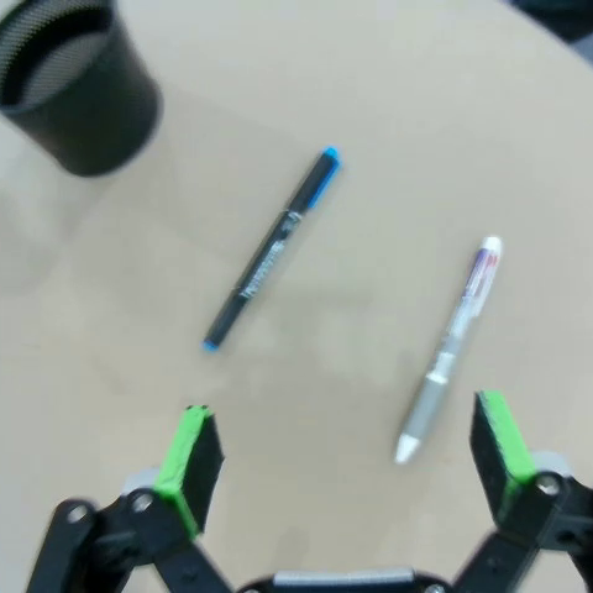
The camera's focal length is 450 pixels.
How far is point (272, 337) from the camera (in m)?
0.246
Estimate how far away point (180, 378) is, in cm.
23.8
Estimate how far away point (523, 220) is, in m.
0.270
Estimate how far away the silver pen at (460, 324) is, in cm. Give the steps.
Actual size ≈ 14.8 cm
Opposite edges: (401, 463), (498, 237)
Size in the image = √((498 - 401)² + (463 - 237)²) = 246 px
Depth = focal length · actual size / size in the image = 450 · 14.8 / 246 = 27.1 cm
